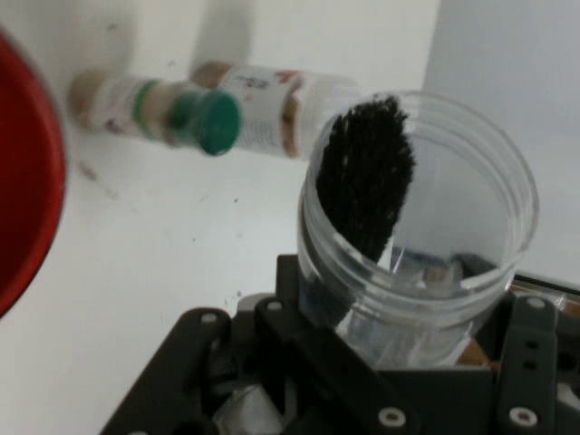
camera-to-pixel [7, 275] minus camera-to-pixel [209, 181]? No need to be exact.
-19 centimeters.
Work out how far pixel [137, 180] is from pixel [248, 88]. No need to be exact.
10 centimeters.
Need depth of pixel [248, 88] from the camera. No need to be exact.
38 centimeters.
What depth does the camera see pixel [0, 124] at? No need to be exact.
26 centimeters.
